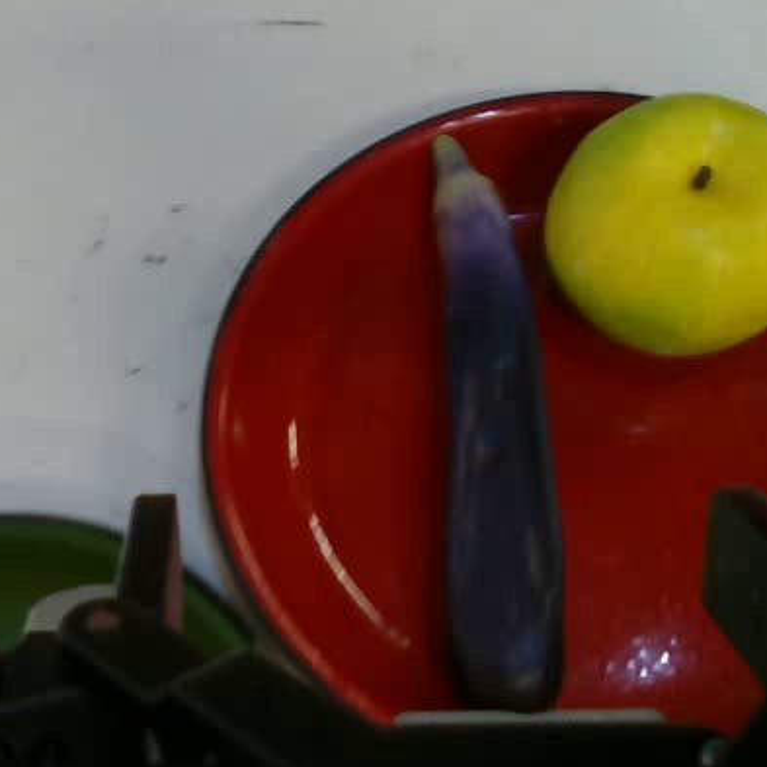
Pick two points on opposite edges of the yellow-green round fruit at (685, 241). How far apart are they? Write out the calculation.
Actual span ≈ 8.2 cm
Edges: (685, 96), (685, 354)
Span in pixels = 354 − 96 = 258 px
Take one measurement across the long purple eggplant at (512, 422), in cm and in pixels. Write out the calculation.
Actual span ≈ 2.9 cm
Edges: (452, 424), (545, 421)
Span in pixels = √((545 − 452)² + (424 − 421)²) = 93 px
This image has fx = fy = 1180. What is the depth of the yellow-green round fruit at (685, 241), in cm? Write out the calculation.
Distance from the camera = focal length × actual span / span in pixels = 1180 × 8.2 / 258 = 37.5 cm
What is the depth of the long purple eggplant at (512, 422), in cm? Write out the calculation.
Distance from the camera = focal length × actual span / span in pixels = 1180 × 2.9 / 93 = 36.8 cm
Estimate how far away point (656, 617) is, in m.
0.384
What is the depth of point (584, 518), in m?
0.402
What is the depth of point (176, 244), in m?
0.478
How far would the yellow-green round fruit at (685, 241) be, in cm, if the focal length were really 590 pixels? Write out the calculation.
Distance from the camera = focal length × actual span / span in pixels = 590 × 8.2 / 258 = 18.8 cm
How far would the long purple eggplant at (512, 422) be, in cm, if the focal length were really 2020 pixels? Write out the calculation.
Distance from the camera = focal length × actual span / span in pixels = 2020 × 2.9 / 93 = 63.0 cm
